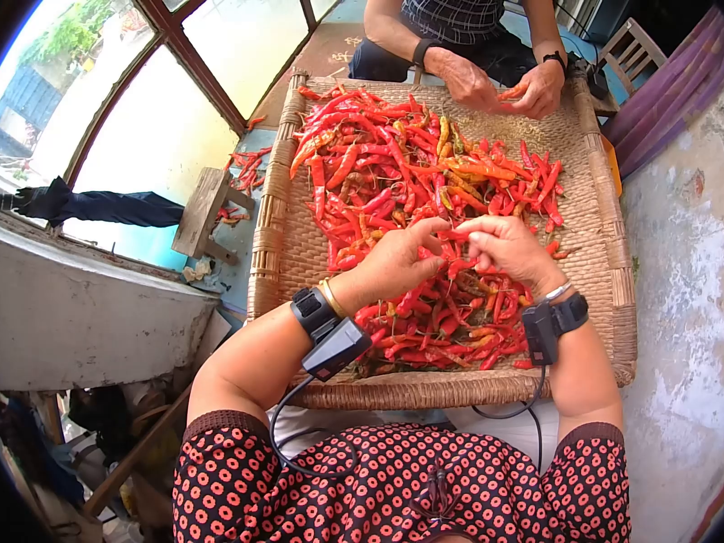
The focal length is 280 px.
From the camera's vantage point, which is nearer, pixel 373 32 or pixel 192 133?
pixel 373 32

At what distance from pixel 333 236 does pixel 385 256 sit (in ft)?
0.509

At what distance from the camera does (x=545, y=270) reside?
251 millimetres

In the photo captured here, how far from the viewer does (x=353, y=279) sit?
0.291 metres

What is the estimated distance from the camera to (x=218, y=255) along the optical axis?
814 millimetres

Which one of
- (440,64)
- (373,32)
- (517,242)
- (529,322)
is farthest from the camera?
(373,32)

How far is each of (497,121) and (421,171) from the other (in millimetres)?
229

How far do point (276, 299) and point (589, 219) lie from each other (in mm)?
533

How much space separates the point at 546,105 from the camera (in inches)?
13.27

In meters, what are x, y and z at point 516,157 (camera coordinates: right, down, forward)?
(0.295, -0.219, 0.444)

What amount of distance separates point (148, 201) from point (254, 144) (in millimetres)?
495

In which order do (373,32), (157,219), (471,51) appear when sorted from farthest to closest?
(157,219) > (471,51) > (373,32)

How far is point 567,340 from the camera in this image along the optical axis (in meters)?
0.239

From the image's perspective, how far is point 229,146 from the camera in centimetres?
93.3

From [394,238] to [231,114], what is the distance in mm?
952

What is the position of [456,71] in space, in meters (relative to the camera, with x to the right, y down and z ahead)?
(0.156, -0.342, 0.365)

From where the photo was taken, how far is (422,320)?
403 mm

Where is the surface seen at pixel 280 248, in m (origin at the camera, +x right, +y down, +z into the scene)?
(-0.117, -0.033, 0.391)

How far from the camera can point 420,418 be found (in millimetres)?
694

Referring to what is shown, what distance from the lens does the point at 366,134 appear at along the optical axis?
0.417 metres

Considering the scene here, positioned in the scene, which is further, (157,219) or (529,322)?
(157,219)

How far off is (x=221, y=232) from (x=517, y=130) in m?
0.959

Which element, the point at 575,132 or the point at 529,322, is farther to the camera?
the point at 575,132
